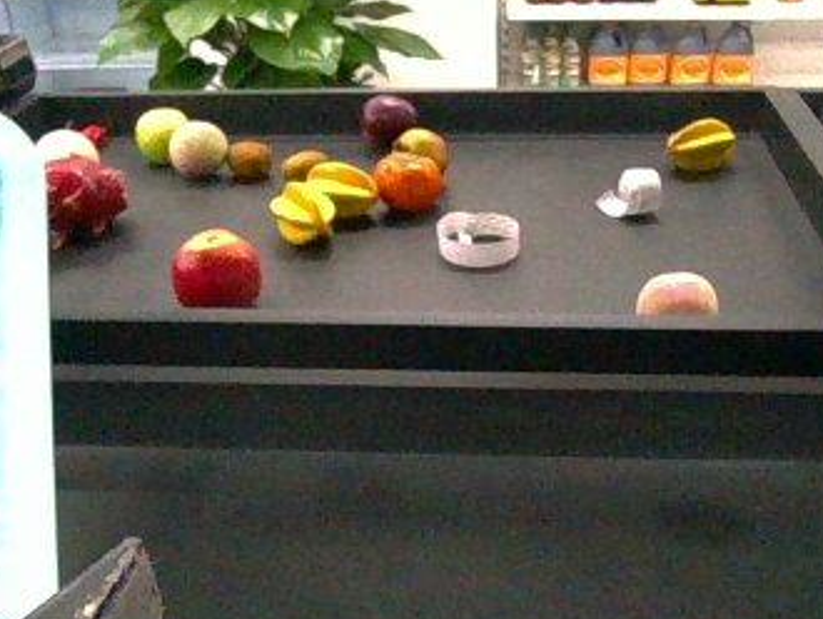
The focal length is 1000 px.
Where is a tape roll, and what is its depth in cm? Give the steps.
Location: (472, 240)
Edges: (440, 240), (519, 240)
Size in pixels = 519 - 440 = 79 px
Real size: about 9.1 cm
Depth = focal length * real size / size in pixels = 1000 * 9.1 / 79 = 115.2 cm
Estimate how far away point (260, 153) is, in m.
1.35
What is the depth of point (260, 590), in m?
0.71
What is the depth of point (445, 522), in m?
0.77
